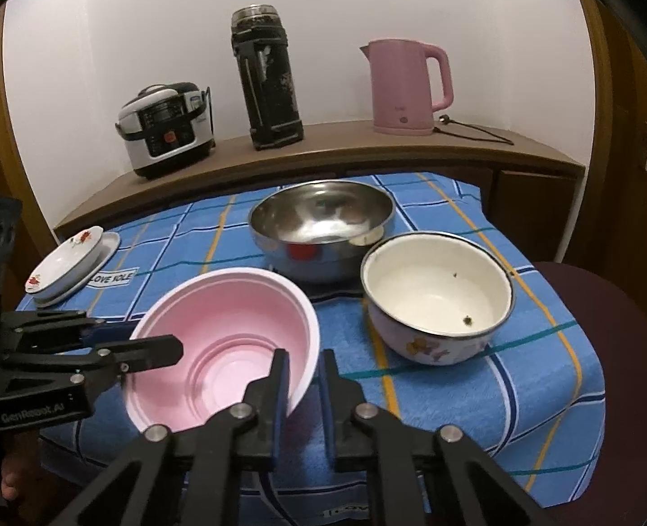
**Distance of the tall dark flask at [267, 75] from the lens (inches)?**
17.5 in.

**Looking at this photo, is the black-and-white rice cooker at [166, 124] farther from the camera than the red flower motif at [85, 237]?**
Yep.

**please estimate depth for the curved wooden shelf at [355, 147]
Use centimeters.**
46.4 cm.

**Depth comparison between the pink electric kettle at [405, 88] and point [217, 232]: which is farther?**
The pink electric kettle at [405, 88].

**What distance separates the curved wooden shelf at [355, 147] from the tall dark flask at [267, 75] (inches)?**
9.1 in.

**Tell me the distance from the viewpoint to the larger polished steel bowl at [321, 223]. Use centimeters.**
28.2 cm.

